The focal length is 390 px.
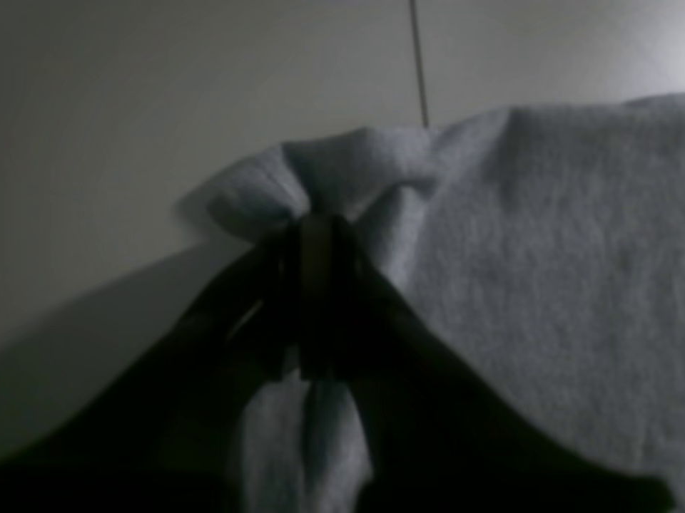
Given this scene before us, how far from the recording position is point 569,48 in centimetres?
12.7

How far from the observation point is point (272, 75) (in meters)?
0.113

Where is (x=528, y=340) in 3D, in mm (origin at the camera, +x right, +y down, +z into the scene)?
(57, 26, 125)

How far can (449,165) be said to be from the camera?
0.120 meters

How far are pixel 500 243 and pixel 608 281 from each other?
0.131 ft

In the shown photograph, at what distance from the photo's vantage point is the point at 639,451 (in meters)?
0.134

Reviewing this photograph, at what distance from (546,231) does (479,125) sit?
0.128 feet

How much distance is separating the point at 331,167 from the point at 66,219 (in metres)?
0.078

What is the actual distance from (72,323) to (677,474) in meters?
0.202

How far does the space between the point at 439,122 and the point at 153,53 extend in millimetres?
87

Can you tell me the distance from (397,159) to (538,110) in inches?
1.91

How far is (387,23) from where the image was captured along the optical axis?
117mm

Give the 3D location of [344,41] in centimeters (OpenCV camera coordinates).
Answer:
(0.0, -6.4, 11.6)

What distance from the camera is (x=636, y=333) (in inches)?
5.26

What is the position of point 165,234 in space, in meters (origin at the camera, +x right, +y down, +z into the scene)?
(-0.052, -0.007, 0.110)

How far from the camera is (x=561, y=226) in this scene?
127 mm

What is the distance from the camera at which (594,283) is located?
0.131 metres

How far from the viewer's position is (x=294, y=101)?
114mm
